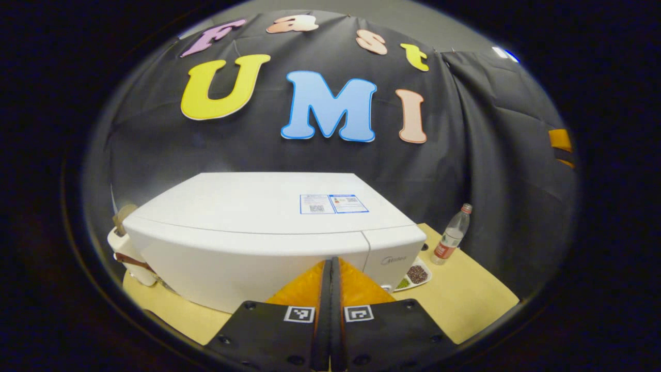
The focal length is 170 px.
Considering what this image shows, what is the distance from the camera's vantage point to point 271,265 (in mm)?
139

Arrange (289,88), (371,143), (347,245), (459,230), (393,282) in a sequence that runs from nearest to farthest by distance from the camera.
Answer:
(347,245), (393,282), (459,230), (289,88), (371,143)

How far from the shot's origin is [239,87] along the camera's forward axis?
0.415 metres

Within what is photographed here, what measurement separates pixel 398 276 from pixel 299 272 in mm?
140

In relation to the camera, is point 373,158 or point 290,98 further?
point 373,158

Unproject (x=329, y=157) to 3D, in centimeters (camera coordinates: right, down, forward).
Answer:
(-1.0, -13.6, 60.5)

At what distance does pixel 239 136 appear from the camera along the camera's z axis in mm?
473

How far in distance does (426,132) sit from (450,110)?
297 millimetres

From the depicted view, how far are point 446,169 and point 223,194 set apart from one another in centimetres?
95.9

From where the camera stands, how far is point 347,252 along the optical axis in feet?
0.488

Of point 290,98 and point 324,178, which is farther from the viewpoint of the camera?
point 290,98

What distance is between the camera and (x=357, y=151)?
63.0cm

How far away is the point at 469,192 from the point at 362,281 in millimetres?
937

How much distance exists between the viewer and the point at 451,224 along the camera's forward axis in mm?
378

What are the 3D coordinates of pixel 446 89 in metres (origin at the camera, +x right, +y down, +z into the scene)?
(0.693, -0.688, 0.637)

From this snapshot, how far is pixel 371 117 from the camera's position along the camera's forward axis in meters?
0.605

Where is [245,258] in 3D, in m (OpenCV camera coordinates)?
(-0.085, 0.077, 0.132)

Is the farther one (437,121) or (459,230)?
(437,121)

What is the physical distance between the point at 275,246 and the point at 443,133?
0.953m

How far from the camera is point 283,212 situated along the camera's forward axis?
205 millimetres

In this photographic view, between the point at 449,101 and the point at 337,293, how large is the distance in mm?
1128

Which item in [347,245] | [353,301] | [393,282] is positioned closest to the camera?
[353,301]

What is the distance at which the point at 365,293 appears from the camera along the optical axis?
0.288 ft
